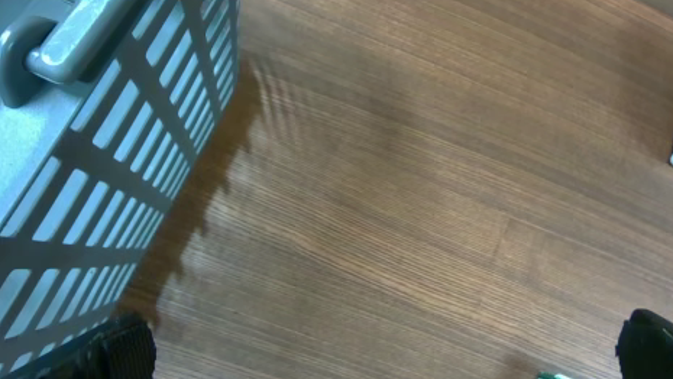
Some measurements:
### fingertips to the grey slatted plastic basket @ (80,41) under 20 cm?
yes

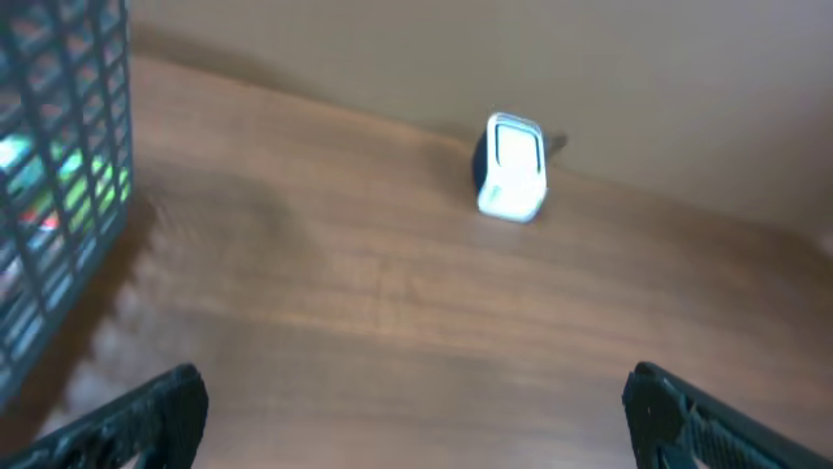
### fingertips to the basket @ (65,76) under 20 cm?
no

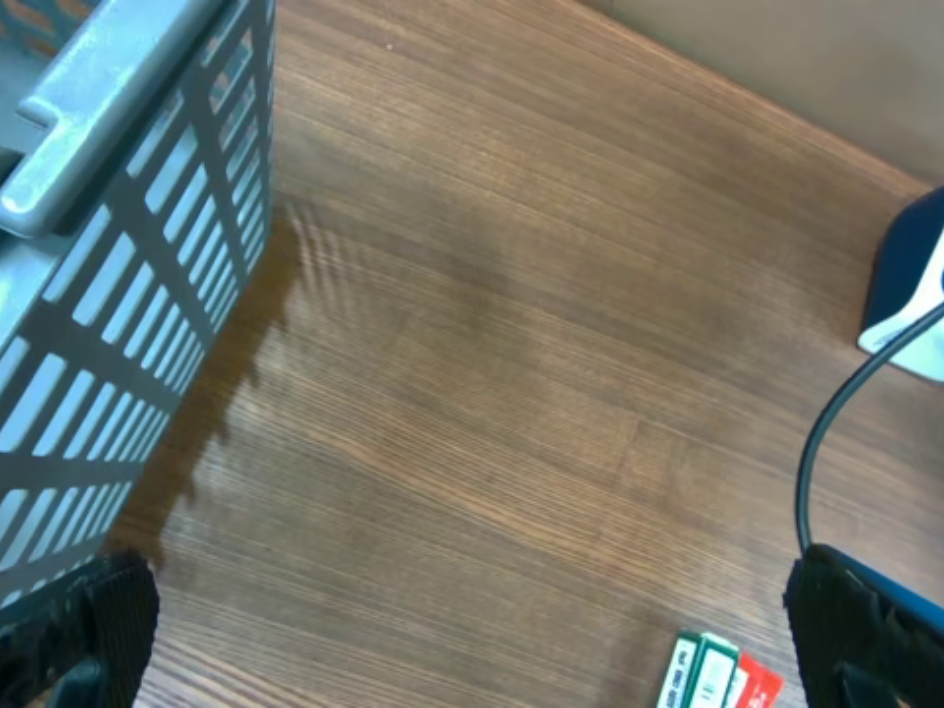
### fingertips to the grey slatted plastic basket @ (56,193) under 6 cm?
no

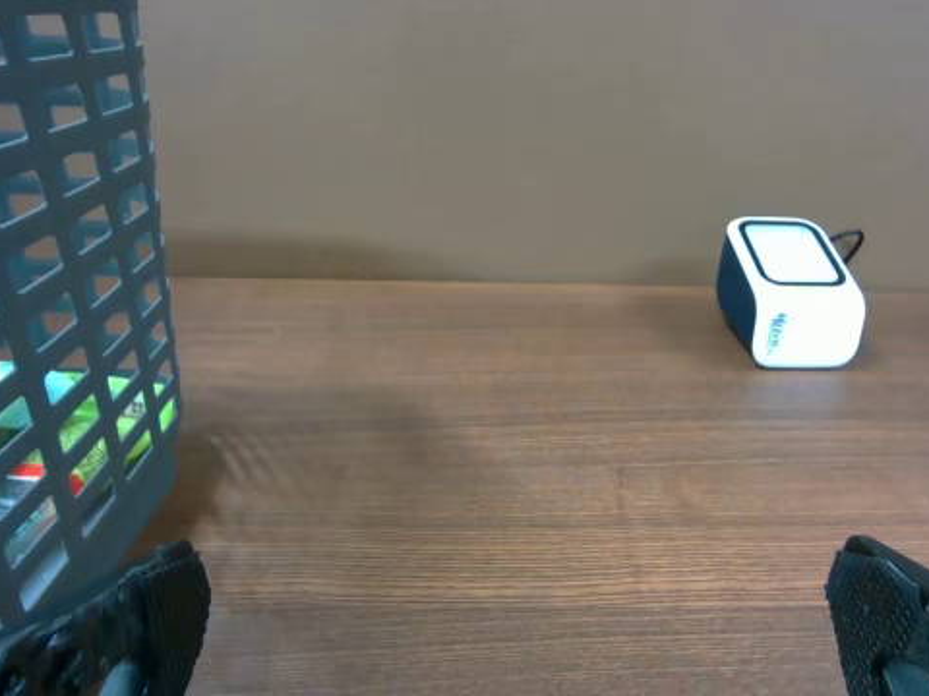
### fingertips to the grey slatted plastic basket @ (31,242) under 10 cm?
no

